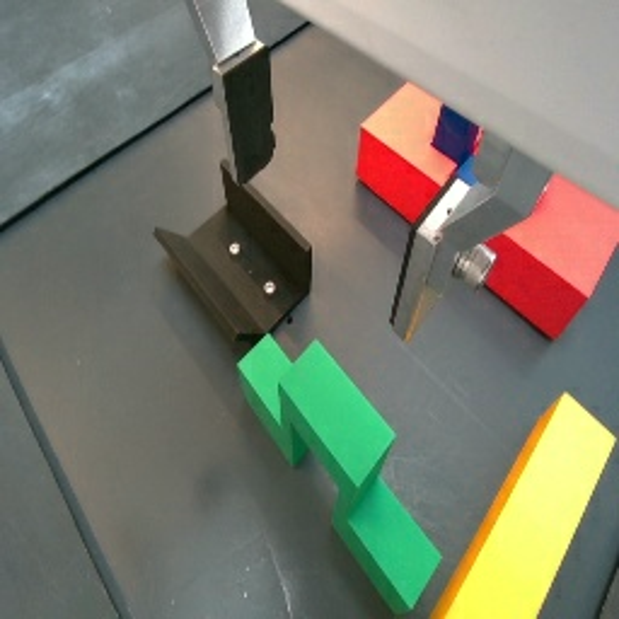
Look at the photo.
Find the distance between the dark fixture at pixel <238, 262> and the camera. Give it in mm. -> 368 mm.
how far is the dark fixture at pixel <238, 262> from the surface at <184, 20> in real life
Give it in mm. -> 277 mm.
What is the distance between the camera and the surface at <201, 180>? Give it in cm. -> 43 cm.
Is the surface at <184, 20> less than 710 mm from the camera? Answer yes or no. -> Yes.
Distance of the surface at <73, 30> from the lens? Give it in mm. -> 417 mm.
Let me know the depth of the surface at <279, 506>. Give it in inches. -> 11 in.
